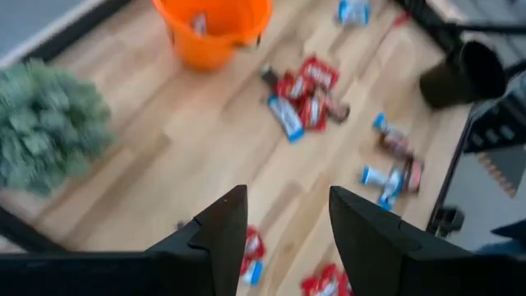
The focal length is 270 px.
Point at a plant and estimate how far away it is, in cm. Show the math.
Pixel: (55, 134)
Opposite edges: (56, 68), (56, 186)
Span in pixels = 186 - 68 = 118 px
Actual span ~ 12.7 cm
Distance = focal length * actual span / span in pixels = 270 * 12.7 / 118 = 29.1 cm
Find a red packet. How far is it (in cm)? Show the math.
Pixel: (316, 70)
Opposite edges: (303, 62), (335, 83)
Span in pixels = sqrt((335 - 303)**2 + (83 - 62)**2) = 38 px
Actual span ~ 8.1 cm
Distance = focal length * actual span / span in pixels = 270 * 8.1 / 38 = 57.6 cm
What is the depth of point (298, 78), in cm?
50.5
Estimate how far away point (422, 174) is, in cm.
60.2
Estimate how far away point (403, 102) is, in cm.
62.8
